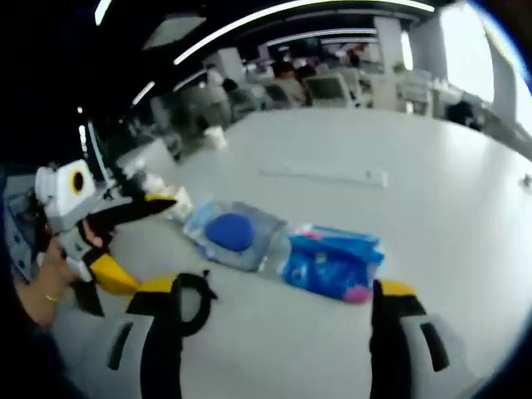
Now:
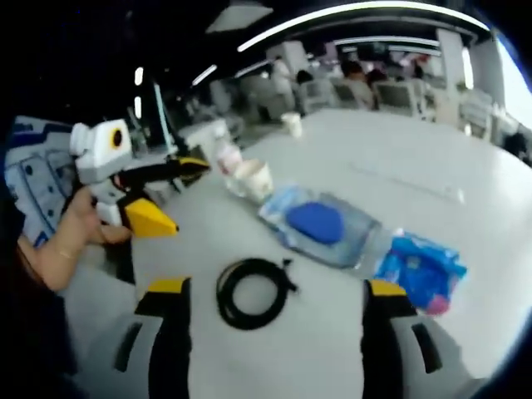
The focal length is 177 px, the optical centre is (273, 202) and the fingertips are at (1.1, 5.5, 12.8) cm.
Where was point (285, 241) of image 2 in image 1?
[205, 254]
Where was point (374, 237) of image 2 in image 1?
[279, 238]
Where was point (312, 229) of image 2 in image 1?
[224, 239]
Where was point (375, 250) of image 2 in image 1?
[280, 250]
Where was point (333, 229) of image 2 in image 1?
[243, 236]
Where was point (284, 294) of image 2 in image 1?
[208, 303]
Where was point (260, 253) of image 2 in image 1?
[186, 267]
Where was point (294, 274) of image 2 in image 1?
[213, 283]
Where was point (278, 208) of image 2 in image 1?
[199, 224]
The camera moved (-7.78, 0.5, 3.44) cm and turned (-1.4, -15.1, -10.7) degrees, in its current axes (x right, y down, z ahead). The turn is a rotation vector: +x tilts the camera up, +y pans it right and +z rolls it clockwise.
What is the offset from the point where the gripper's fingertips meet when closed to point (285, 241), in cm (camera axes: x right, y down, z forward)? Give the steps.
Match in image 1: (205, 254)
Lens distortion: too large to triangulate
Depth by eye ≈ 28.3 cm
Right of the camera ≈ 2.0 cm
Down from the camera ≈ 6.4 cm
Offset = (right, down, depth) - fingertips = (2.0, 6.4, 28.3) - (1.1, 5.5, 12.8) = (0.9, 0.9, 15.5) cm
Would closing now pinch that exact spot? no
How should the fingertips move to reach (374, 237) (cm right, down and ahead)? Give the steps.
Match in image 1: (279, 238)
Lens distortion: too large to triangulate
Depth by eye ≈ 21.9 cm
Right of the camera ≈ 14.4 cm
Down from the camera ≈ 5.0 cm
Offset = (right, down, depth) - fingertips = (14.4, 5.0, 21.9) - (1.1, 5.5, 12.8) = (13.3, -0.5, 9.1) cm
Would closing now pinch that exact spot? no
